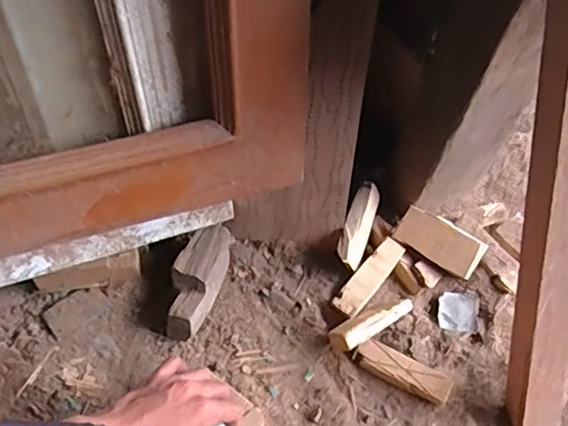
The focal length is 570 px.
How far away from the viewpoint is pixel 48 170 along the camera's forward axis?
1.813 ft

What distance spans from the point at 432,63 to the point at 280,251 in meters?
0.329

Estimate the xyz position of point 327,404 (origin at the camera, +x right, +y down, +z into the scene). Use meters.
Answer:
(0.055, 0.241, 0.714)

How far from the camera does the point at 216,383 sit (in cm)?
56.4

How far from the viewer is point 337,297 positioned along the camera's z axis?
2.552 feet

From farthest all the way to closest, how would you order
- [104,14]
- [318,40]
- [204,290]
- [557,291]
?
[204,290] > [318,40] > [557,291] > [104,14]

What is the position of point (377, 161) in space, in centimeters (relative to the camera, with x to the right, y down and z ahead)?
(14.0, -7.7, 84.7)

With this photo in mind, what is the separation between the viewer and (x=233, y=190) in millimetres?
674

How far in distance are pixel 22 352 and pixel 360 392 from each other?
0.429m

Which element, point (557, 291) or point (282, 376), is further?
point (282, 376)

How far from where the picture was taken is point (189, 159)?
23.95 inches

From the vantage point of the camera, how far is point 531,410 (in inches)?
26.10

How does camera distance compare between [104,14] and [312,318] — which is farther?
[312,318]

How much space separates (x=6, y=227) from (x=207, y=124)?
0.231m

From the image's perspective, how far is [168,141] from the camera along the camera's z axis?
595mm

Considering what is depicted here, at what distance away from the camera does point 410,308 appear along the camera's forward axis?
2.512ft

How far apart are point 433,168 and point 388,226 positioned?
136mm

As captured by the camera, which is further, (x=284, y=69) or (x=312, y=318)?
(x=312, y=318)

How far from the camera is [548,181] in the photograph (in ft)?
1.694

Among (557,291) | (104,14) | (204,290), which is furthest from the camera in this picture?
(204,290)

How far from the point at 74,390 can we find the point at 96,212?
0.243 m

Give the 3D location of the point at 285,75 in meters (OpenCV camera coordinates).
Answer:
(0.002, -0.142, 0.587)

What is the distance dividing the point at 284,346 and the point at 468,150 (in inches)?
13.74
